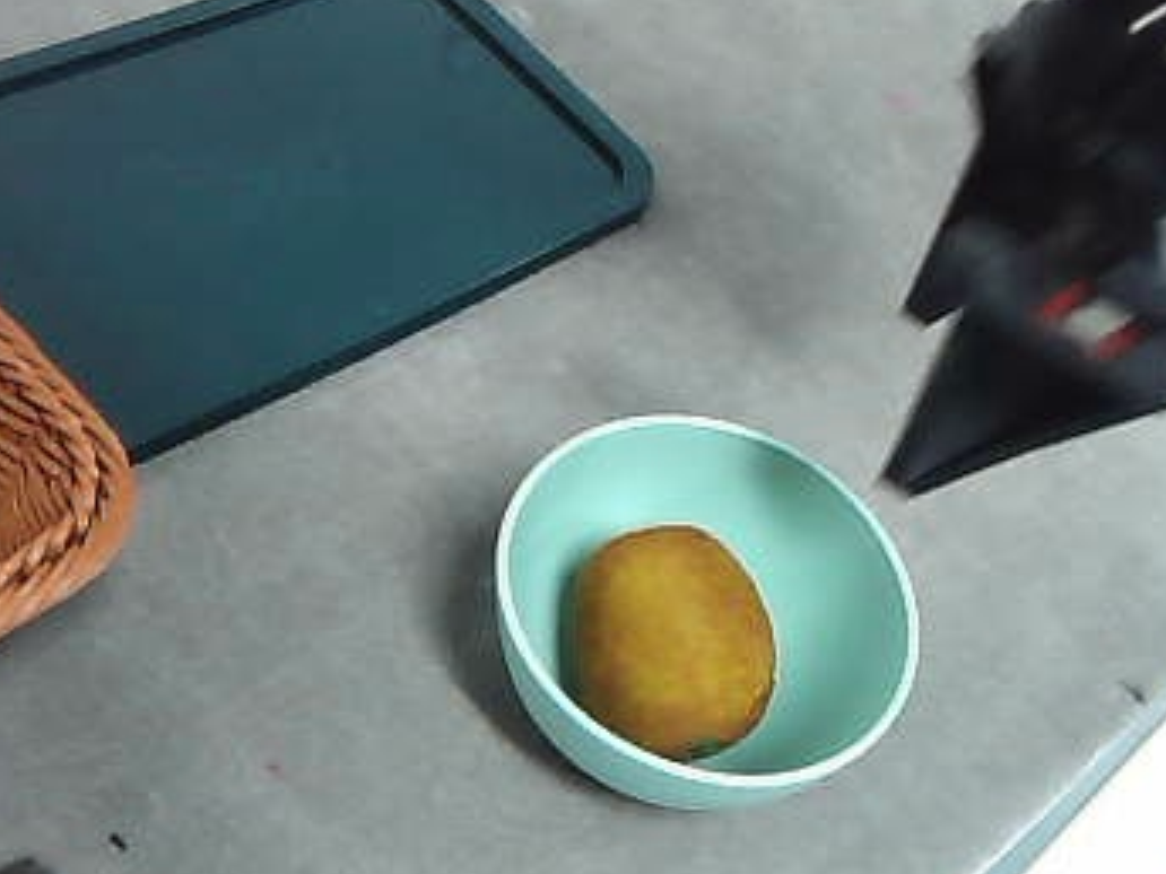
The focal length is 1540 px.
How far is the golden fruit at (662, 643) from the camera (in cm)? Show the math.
Actual size ≈ 5.8 cm
Edges: (567, 643), (774, 643)
Apparent size = 774 - 567 = 207 px
Distance = focal length × actual size / apparent size = 1540 × 5.8 / 207 = 43.1 cm
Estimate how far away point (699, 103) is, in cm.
63.5
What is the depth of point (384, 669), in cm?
44.5
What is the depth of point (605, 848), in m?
0.431
